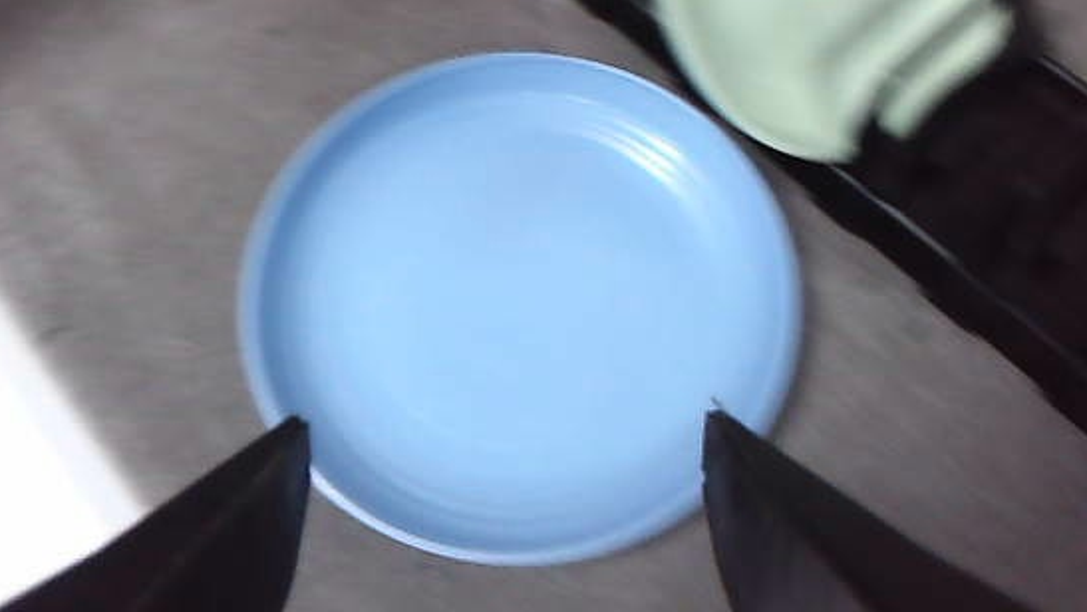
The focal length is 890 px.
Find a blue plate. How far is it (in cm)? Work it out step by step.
Location: (519, 263)
Endpoints: (241, 308), (797, 308)
Size in the image = 797 - 241 = 556 px
Real size ≈ 20.0 cm
Distance from the camera = focal length × real size / size in the image = 890 × 20.0 / 556 = 32.0 cm
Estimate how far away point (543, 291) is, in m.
0.346
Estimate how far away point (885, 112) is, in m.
0.351
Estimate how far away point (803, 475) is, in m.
0.100
